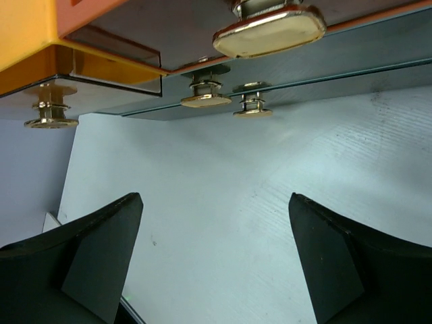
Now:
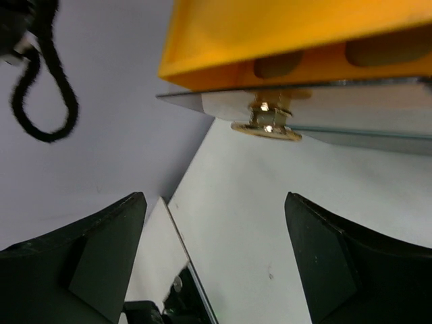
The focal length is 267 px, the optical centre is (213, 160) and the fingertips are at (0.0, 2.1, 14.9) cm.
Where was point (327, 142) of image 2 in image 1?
[163, 120]
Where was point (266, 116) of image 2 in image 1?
[47, 111]
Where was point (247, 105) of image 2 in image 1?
[31, 105]
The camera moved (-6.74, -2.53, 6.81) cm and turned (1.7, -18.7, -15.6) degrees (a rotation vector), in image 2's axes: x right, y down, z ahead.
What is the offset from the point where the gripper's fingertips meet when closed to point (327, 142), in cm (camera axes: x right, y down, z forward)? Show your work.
Match in image 1: (163, 120)
Lens distortion: small
Corrected for the turn = (163, 120) rotated by (-1.7, 18.7, 15.6) degrees = (261, 128)
Disparity in x = 261 - 327 = -66 px
Pixels from centre = 261 - 213 = 48 px
Depth = (focal length * move right - pixels from centre * move ahead) / disparity = (267 * (-6.74) - 48 * 6.81) / (-66) = (-1799.58 - 326.88) / (-66) = -2126.46 / (-66) = 32.2 cm
Right of the camera = (x - centre x) * depth / focal length = (327 - 213) * 32.2 / 267 = 13.7 cm
Down from the camera = (y - centre y) * depth / focal length = (142 - 160) * 32.2 / 267 = -2.2 cm
Offset = (right, down, depth) - fingertips = (13.7, -2.2, 32.2) - (0.0, 2.1, 14.9) = (13.7, -4.3, 17.3) cm
Would the fingertips close on that exact spot? no
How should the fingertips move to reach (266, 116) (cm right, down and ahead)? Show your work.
Match in image 1: (47, 111)
Lens distortion: small
Corrected for the turn = (47, 111) rotated by (-1.7, 18.7, 15.6) degrees = (165, 98)
Disparity in x = 165 - 266 = -101 px
Pixels from centre = 165 - 213 = -48 px
Depth = (focal length * move right - pixels from centre * move ahead) / disparity = (267 * (-6.74) - (-48) * 6.81) / (-101) = (-1799.58 - (-326.88)) / (-101) = -1472.7 / (-101) = 14.6 cm
Right of the camera = (x - centre x) * depth / focal length = (266 - 213) * 14.6 / 267 = 2.9 cm
Down from the camera = (y - centre y) * depth / focal length = (116 - 160) * 14.6 / 267 = -2.4 cm
Offset = (right, down, depth) - fingertips = (2.9, -2.4, 14.6) - (0.0, 2.1, 14.9) = (2.9, -4.5, -0.3) cm
Would the fingertips close on that exact spot? no
